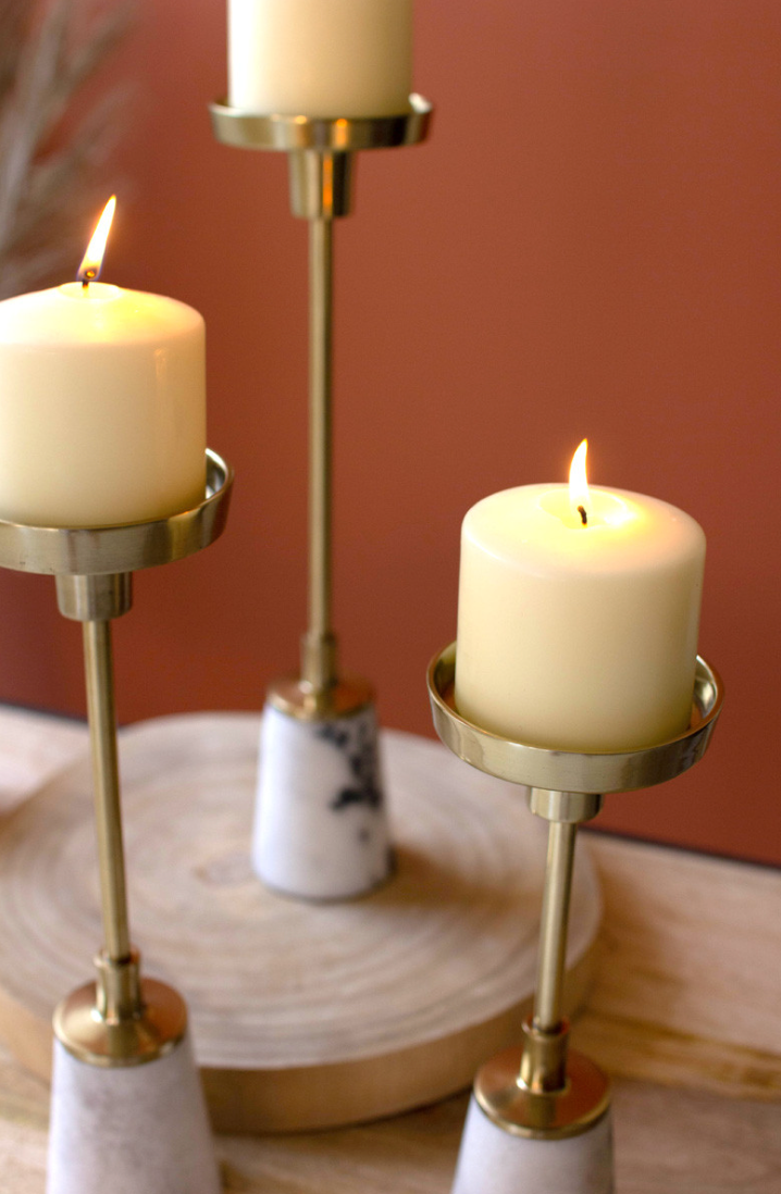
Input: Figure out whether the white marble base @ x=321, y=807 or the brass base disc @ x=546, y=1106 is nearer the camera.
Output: brass base disc
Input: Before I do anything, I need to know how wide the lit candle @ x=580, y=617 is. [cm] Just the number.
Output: 6.5
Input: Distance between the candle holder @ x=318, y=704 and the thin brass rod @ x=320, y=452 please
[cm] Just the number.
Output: 10.9
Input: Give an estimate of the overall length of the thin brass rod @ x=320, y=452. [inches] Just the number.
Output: 8.0
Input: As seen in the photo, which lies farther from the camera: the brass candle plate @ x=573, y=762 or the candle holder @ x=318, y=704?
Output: candle holder
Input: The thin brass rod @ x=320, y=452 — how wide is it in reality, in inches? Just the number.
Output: 0.3
